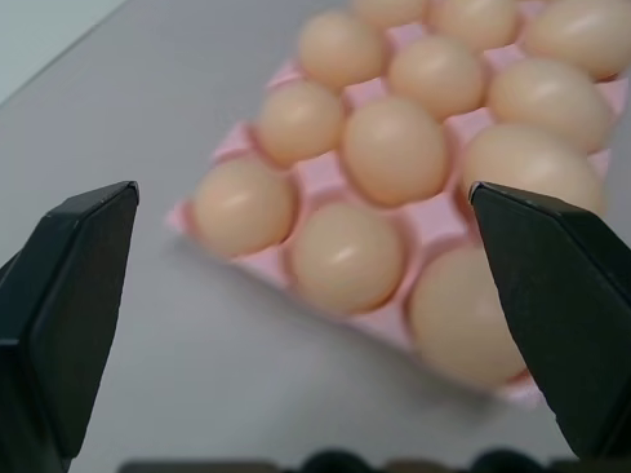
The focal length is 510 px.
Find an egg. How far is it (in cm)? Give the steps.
Location: (347, 252)
Edge pixels: (299, 230), (393, 292)
Apparent size = sqrt((393 - 299)^2 + (292 - 230)^2) = 113 px
Real size: about 3.6 cm
Distance = focal length * real size / apparent size = 510 * 3.6 / 113 = 16.2 cm
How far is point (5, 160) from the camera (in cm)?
26.2
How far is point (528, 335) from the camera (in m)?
0.085
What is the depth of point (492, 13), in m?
0.225
